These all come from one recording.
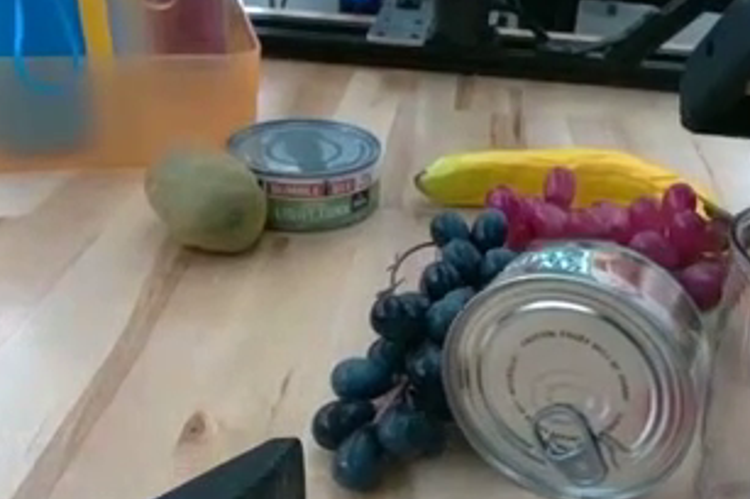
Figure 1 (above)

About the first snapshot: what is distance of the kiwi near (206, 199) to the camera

The distance from the camera to the kiwi near (206, 199) comes out to 38.0 cm.

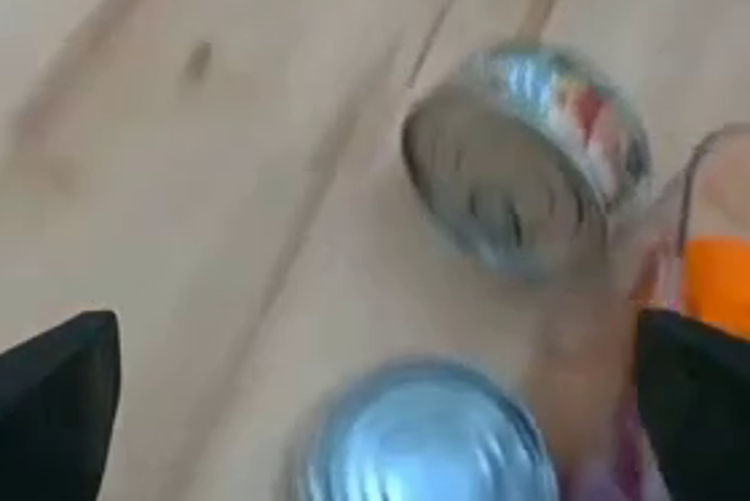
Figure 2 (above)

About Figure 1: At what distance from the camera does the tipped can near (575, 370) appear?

The distance from the camera to the tipped can near (575, 370) comes out to 24.9 cm.

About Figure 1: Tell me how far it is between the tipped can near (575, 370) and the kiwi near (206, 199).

The distance of the tipped can near (575, 370) from the kiwi near (206, 199) is about 22.1 cm.

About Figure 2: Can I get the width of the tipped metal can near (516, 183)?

To grasp the tipped metal can near (516, 183), the gripper must open about 8.3 cm.

